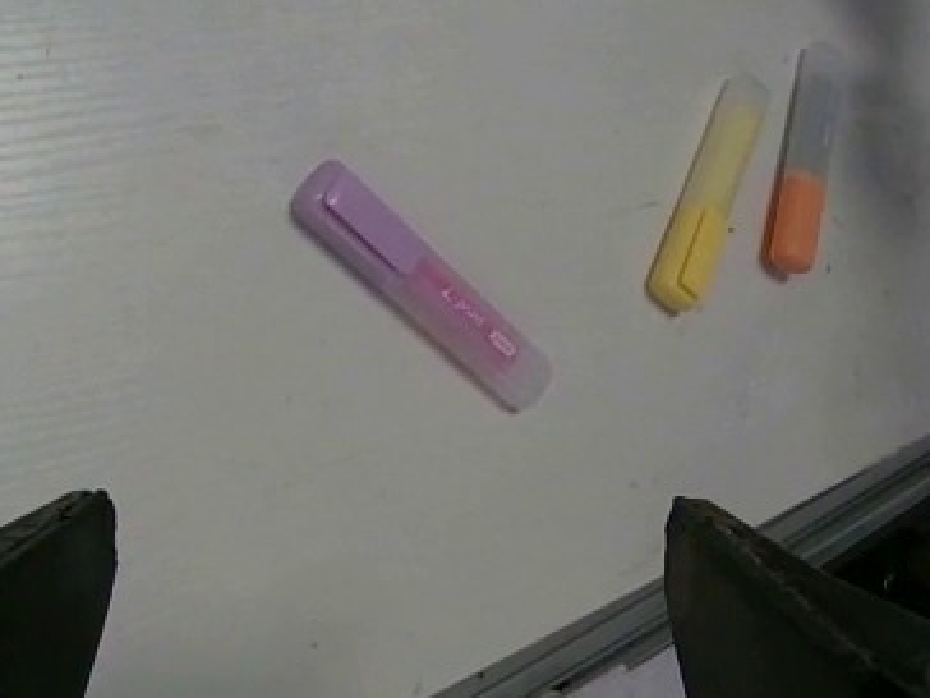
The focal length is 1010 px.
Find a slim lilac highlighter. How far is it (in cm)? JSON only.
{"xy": [341, 210], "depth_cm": 32.8}
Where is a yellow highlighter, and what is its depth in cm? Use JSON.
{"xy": [686, 262], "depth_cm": 41.9}
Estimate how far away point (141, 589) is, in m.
0.304
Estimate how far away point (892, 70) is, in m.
0.536
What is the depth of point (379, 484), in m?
0.352
